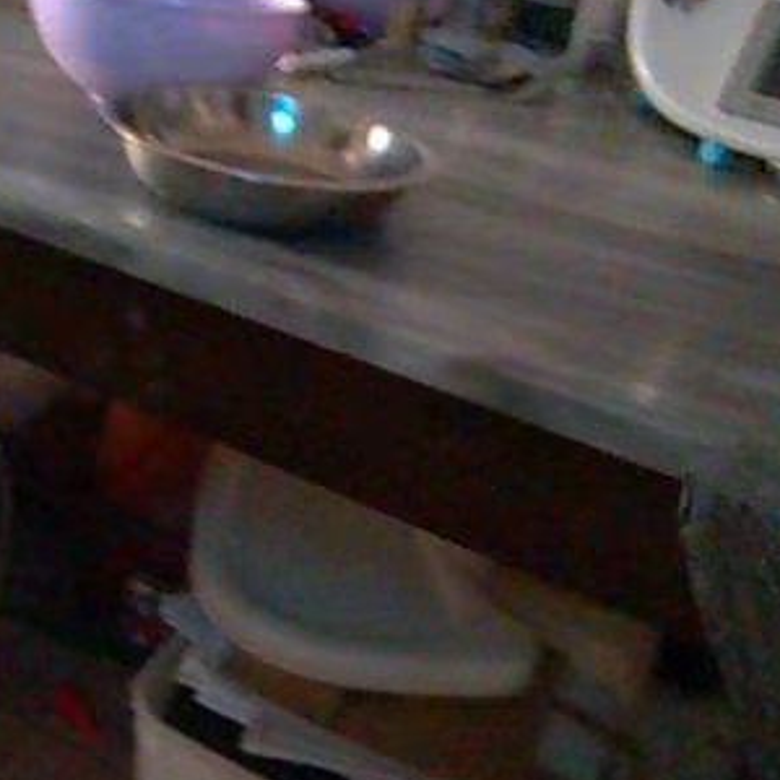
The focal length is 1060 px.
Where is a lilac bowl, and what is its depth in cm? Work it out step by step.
Location: (133, 22)
Edge pixels: (34, 17), (296, 41)
Span in the image = sqrt((296 - 34)^2 + (41 - 17)^2) = 263 px
Actual span: about 12.9 cm
Distance = focal length * actual span / span in the image = 1060 * 12.9 / 263 = 52.0 cm
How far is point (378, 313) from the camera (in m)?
0.385
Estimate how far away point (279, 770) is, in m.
0.797
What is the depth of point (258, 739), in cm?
79.1
